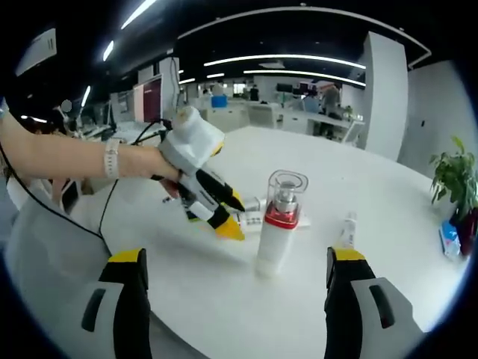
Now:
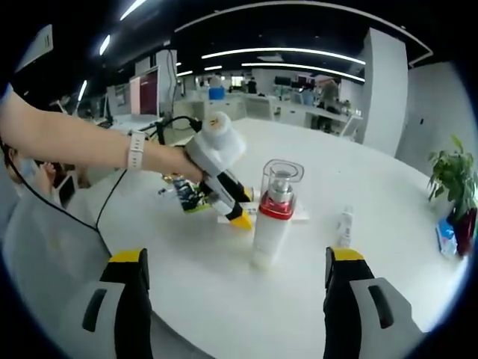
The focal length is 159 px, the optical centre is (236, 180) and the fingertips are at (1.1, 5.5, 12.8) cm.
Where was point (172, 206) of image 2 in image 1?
[176, 214]
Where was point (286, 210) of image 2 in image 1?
[291, 219]
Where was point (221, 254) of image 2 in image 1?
[224, 262]
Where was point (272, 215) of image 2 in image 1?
[277, 224]
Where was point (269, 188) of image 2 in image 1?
[274, 199]
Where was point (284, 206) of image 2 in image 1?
[289, 215]
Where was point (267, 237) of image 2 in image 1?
[271, 246]
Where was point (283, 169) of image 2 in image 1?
[288, 180]
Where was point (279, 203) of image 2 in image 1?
[284, 213]
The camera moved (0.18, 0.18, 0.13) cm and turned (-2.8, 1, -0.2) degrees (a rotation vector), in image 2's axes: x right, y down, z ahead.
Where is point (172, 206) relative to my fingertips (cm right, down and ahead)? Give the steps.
Same point in image 1: (176, 214)
Lens distortion: small
With the camera's turn undone = (176, 214) rotated by (2.8, -1, 0.2) degrees = (173, 206)
Parallax in x = 173 - 172 = 1 px, too small to triangulate
Depth by eye ≈ 34.5 cm
Right of the camera ≈ -14.7 cm
Down from the camera ≈ 6.1 cm
Offset = (right, down, depth) - fingertips = (-14.7, 6.1, 34.5) - (1.1, 5.5, 12.8) = (-15.8, 0.6, 21.7) cm
Between the fingers? no
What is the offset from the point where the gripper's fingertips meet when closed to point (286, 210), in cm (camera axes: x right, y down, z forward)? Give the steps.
Same point in image 1: (291, 219)
Lens distortion: small
With the camera's turn undone = (291, 219) rotated by (2.8, -1, 0.2) degrees = (287, 211)
Parallax in x = 287 - 286 = 1 px, too small to triangulate
Depth by eye ≈ 15.5 cm
Right of the camera ≈ 5.1 cm
Down from the camera ≈ 3.1 cm
Offset = (right, down, depth) - fingertips = (5.1, 3.1, 15.5) - (1.1, 5.5, 12.8) = (4.0, -2.4, 2.7) cm
Between the fingers? no
